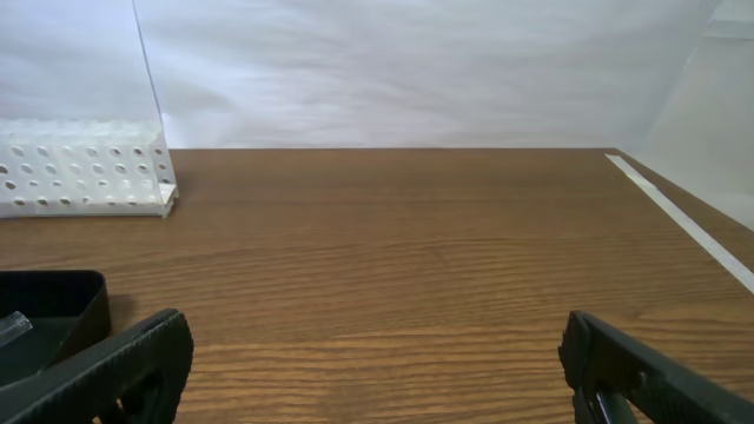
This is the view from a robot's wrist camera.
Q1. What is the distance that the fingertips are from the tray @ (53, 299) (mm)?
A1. 340 millimetres.

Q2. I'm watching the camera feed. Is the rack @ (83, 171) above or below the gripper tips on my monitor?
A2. Above.

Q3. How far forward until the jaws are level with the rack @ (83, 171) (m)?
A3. 0.298 metres.

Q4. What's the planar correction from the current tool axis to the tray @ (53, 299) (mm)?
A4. 266 millimetres left, 134 millimetres down.

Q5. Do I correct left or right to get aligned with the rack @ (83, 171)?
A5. Left.

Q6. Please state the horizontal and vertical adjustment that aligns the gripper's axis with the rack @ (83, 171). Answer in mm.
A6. 314 millimetres left, 76 millimetres down.

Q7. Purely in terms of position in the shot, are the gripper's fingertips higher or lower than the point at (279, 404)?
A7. Higher.

